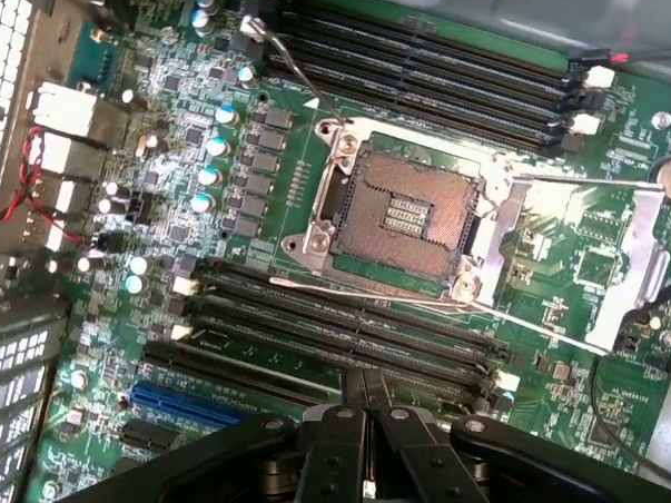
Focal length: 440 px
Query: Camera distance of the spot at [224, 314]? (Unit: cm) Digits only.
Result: 20
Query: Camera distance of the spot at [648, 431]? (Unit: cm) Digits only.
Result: 21
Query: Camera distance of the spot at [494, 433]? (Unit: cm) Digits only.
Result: 10
